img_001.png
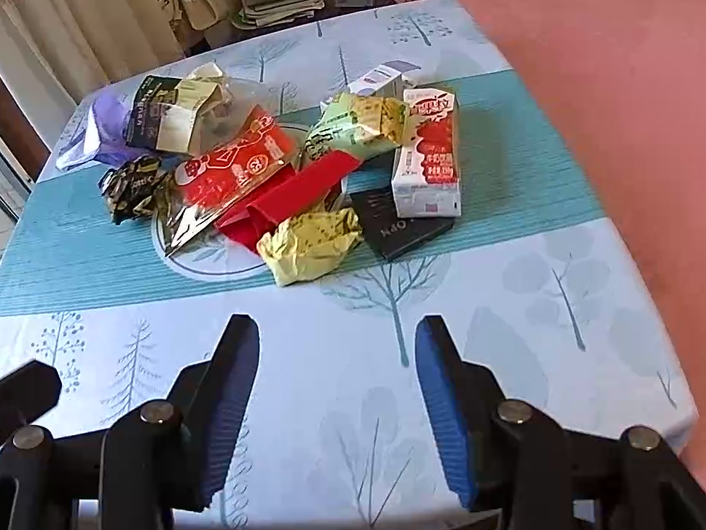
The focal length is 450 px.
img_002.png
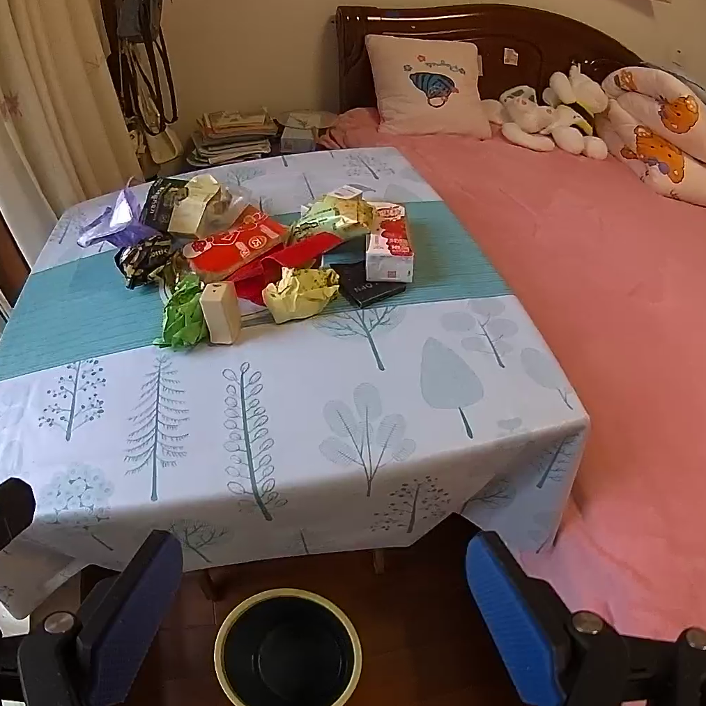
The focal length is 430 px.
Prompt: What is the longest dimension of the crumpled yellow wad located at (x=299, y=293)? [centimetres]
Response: around 8.6 centimeters

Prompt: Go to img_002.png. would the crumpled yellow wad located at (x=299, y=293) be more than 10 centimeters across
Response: no

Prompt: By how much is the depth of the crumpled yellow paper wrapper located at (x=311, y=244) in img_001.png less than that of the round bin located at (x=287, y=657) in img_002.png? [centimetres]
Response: 43.9 centimeters

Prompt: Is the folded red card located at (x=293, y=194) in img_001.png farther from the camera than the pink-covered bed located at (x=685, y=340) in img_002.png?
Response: no

